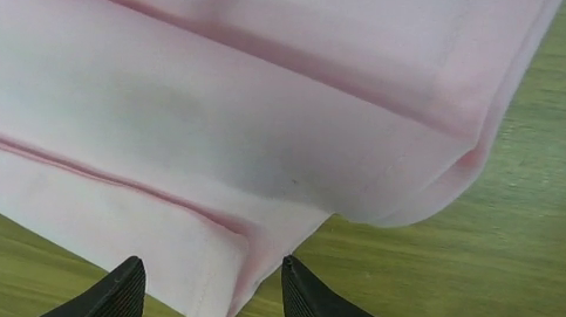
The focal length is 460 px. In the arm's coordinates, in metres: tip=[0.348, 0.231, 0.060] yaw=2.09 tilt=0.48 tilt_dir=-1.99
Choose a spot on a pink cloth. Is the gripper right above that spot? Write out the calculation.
Pink cloth: pixel (97, 64)
Going straight down, the gripper lands at: (246, 204)
Error right in the picture ≈ -0.053 m
Error up in the picture ≈ 0.054 m
Picture right, in the arm's axes = (cos(yaw), sin(yaw)) = (cos(2.09), sin(2.09)) = (-0.496, 0.868)
Picture up, in the arm's axes = (-sin(yaw), cos(yaw)) = (-0.868, -0.496)
Move = error right × picture right + error up × picture up = -0.053 × (-0.496, 0.868) + 0.054 × (-0.868, -0.496) = (-0.021, -0.073) m
Goal = tip + move = (0.348, 0.231) + (-0.021, -0.073) = (0.327, 0.158) m
Length of the move = √((-0.021)² + (-0.073)²) = 0.076 m
Lined up (within 0.02 m)? 0.076 ≥ 0.02, so no
